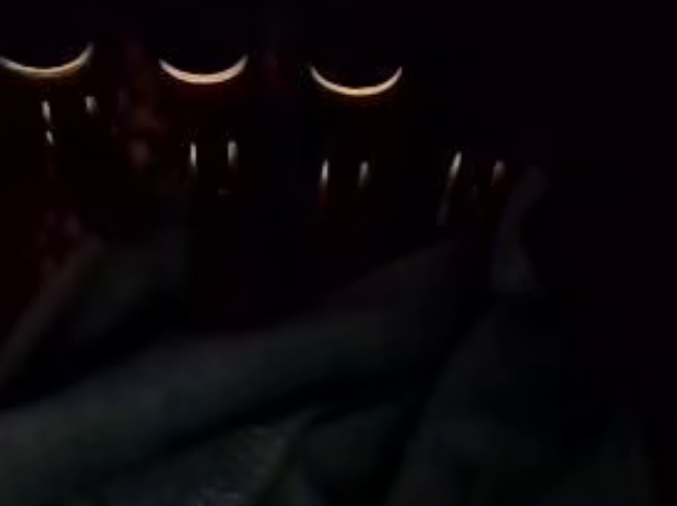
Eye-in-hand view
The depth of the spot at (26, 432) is 12 cm.
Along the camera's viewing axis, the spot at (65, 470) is 12 cm out.
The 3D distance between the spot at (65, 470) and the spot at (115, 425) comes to 1 cm.
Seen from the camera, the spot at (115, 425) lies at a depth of 12 cm.
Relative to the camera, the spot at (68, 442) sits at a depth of 12 cm.
